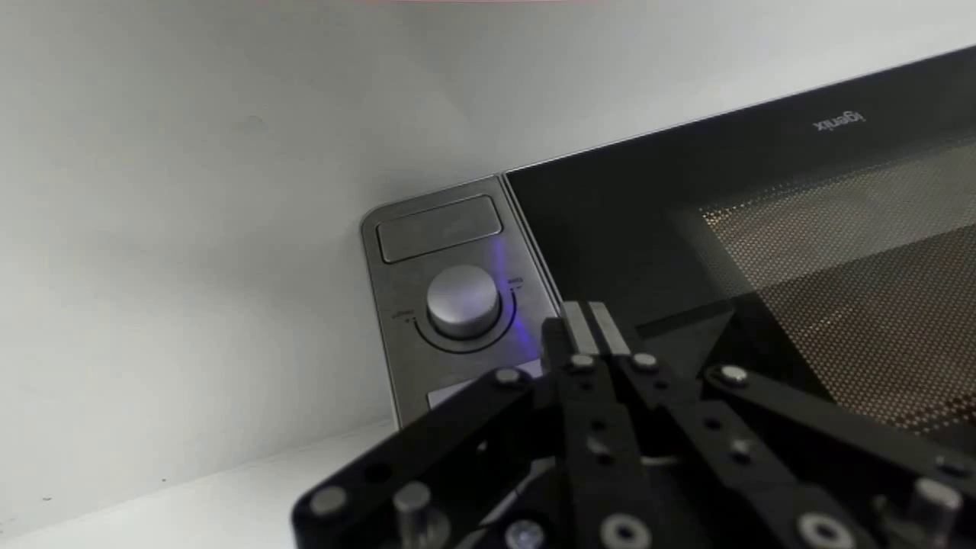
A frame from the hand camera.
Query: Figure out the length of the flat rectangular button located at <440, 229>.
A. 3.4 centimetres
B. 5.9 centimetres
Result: B. 5.9 centimetres
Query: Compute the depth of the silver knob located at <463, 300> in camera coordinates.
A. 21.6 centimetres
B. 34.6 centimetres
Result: A. 21.6 centimetres
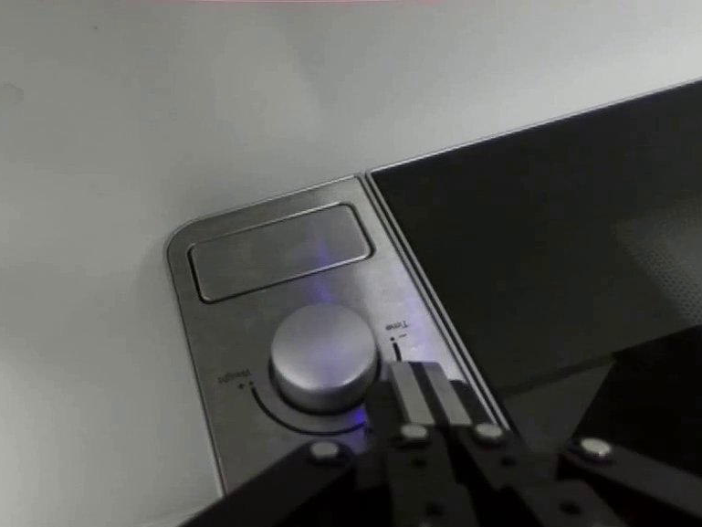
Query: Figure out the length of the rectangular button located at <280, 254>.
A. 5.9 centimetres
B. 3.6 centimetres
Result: A. 5.9 centimetres
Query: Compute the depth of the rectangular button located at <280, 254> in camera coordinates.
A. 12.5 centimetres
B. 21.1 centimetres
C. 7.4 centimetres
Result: B. 21.1 centimetres
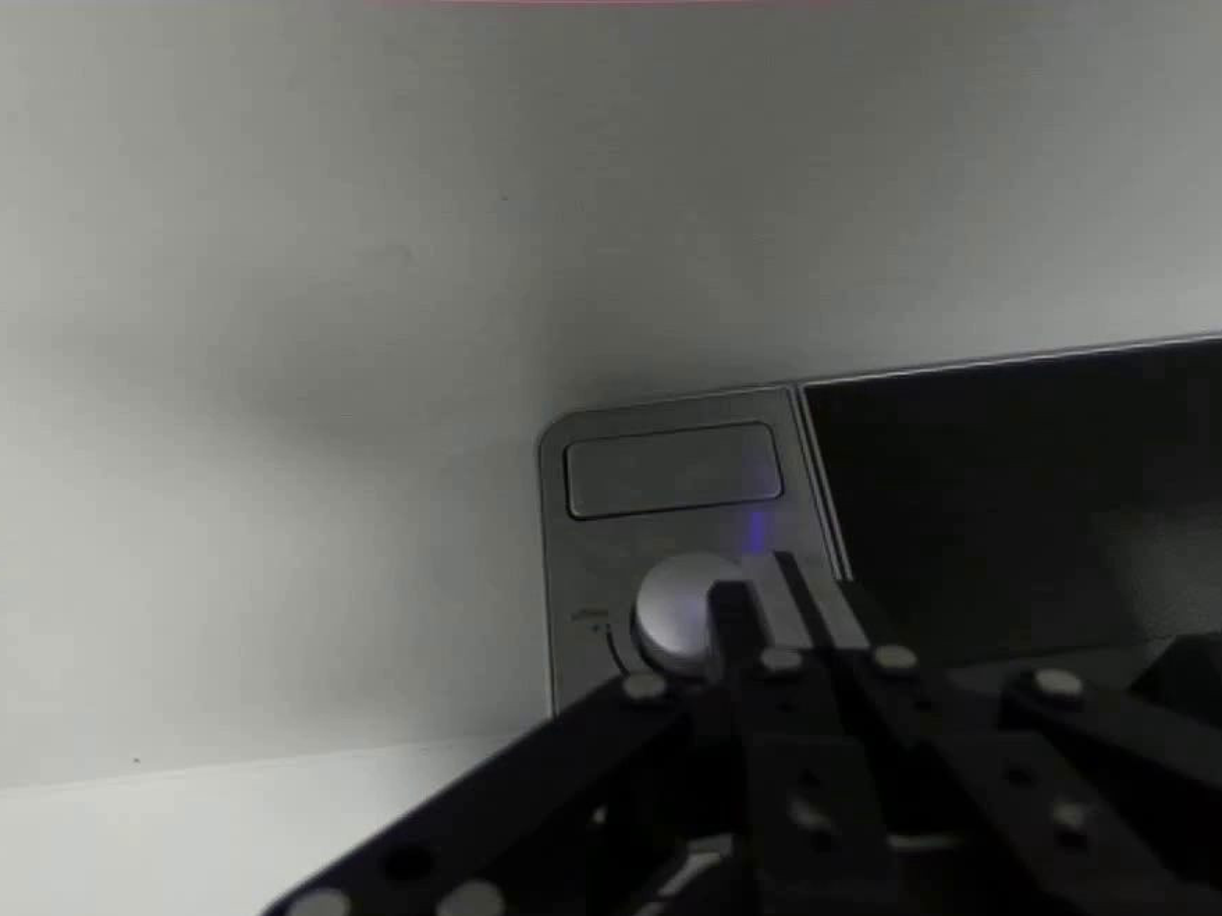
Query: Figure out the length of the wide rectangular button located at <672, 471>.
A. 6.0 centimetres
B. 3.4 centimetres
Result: A. 6.0 centimetres
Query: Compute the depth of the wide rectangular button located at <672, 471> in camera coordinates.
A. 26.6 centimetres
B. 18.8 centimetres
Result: A. 26.6 centimetres
